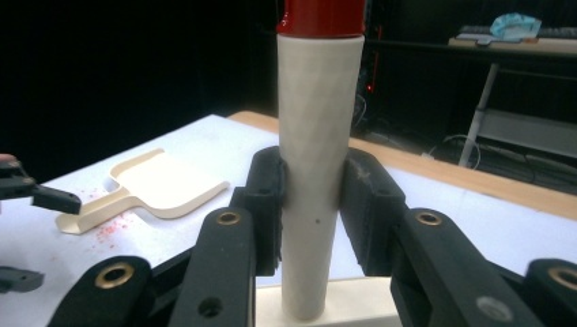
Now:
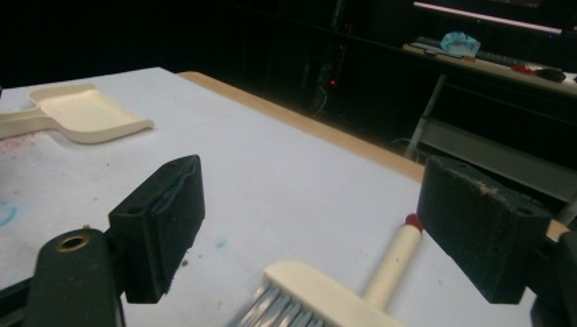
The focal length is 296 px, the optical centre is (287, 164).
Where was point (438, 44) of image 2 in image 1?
[488, 30]
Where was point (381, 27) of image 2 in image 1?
[414, 23]
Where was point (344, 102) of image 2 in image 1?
[385, 106]
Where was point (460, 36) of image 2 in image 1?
[514, 18]
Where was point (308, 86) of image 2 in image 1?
hidden
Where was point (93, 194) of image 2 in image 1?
hidden
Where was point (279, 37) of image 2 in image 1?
hidden
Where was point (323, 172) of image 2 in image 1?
hidden
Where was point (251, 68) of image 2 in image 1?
hidden
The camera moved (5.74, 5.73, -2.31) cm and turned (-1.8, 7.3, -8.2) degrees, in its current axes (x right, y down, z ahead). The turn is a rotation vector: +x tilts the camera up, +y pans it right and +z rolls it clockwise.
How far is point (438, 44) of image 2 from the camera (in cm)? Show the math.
Same point in image 1: (488, 30)
Lens distortion: small
Corrected for the turn = (488, 30) rotated by (1.8, -7.3, 8.2) degrees = (455, 55)
Disparity in x = 455 - 438 = 17 px
Pixels from centre = 455 - 287 = 168 px
Depth = (focal length × move right - pixels from centre × move ahead) / disparity = (296 × 5.74 - 168 × (-2.31)) / 17 = (1699.04 - (-388.08)) / 17 = 2087.12 / 17 = 122.8 cm
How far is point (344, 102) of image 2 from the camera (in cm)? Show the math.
Same point in image 1: (385, 106)
Lens distortion: small
Corrected for the turn = (385, 106) rotated by (1.8, -7.3, 8.2) degrees = (353, 110)
Disparity in x = 353 - 344 = 9 px, too small to triangulate
Depth by eye ≈ 207.9 cm
